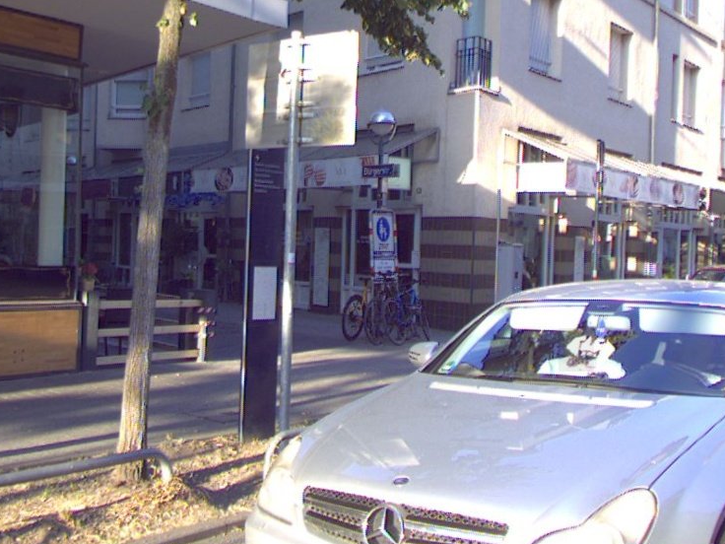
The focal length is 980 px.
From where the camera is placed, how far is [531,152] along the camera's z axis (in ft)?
65.2

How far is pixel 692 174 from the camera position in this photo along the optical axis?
2330 cm

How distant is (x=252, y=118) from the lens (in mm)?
7168

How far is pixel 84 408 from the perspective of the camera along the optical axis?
8.42 metres

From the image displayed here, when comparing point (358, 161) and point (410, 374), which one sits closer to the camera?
point (410, 374)

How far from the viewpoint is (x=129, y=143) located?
27.6 meters

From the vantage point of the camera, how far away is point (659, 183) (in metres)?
21.2

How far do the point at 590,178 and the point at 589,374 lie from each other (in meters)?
13.1

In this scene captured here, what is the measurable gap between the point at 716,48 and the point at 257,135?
79.7 feet

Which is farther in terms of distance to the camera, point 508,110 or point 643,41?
point 643,41

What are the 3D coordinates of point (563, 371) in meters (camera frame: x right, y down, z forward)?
(1.11, 0.53, 5.71)

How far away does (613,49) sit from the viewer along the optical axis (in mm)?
22323

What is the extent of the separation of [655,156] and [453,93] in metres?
8.53

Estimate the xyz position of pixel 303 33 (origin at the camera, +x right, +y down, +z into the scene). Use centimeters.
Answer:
(-43, -163, 690)

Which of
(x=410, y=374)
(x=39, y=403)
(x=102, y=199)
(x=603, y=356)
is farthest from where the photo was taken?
(x=102, y=199)

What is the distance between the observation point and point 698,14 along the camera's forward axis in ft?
91.6

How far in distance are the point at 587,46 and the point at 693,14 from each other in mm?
6936

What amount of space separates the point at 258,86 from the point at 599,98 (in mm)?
15940

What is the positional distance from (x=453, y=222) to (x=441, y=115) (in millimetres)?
1940

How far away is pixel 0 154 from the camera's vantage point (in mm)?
18953

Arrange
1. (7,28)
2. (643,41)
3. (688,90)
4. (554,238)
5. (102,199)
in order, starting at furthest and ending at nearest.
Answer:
(102,199), (688,90), (643,41), (554,238), (7,28)

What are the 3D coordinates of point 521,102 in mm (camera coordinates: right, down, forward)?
(2921, -3075, 18796)

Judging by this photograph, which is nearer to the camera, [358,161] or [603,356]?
[603,356]
